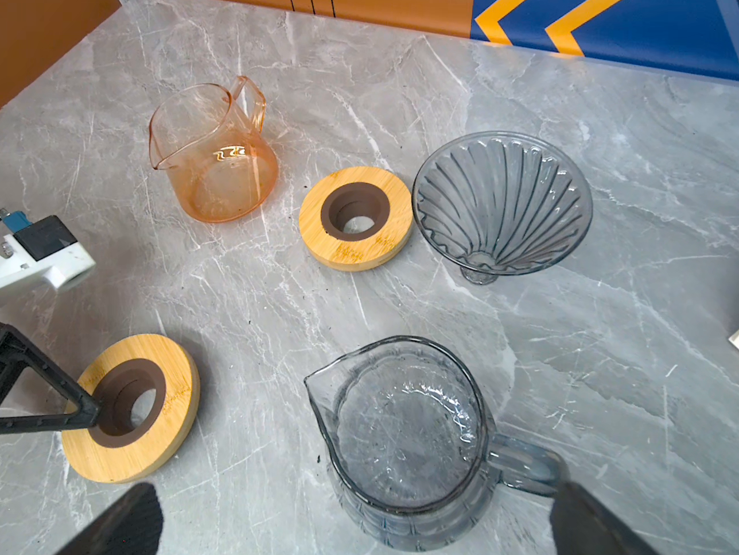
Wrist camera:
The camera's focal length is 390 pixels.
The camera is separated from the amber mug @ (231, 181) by 40.9 centimetres.
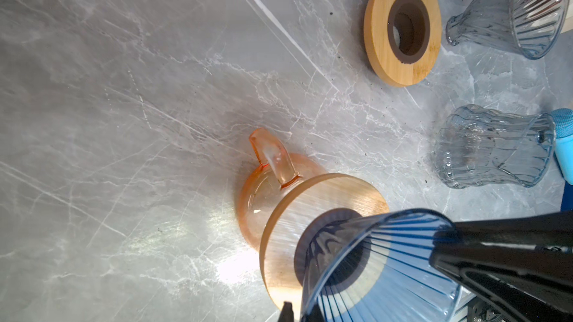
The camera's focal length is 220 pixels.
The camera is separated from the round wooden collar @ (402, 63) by 23.1 centimetres.
